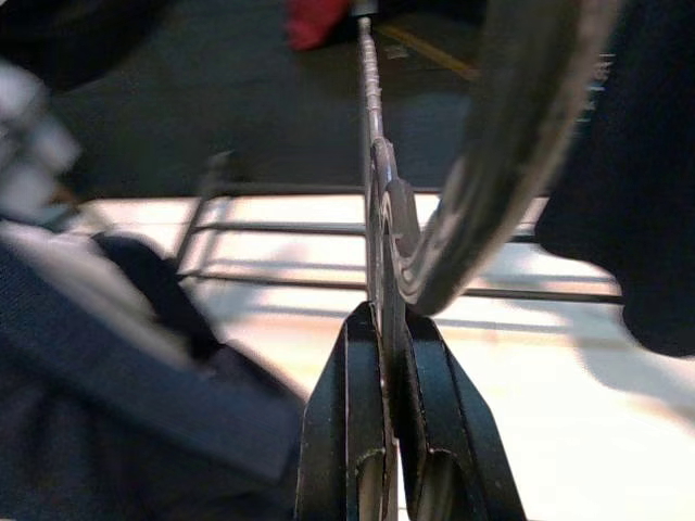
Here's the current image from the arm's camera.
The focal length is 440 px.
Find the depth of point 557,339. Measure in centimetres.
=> Somewhere near 80.1 cm.
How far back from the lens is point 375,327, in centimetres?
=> Around 8.8 cm.
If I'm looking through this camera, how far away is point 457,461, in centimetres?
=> It's about 6.4 cm away.
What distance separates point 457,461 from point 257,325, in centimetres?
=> Close to 81.0 cm.
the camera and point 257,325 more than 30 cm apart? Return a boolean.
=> true
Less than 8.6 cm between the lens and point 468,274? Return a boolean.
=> true
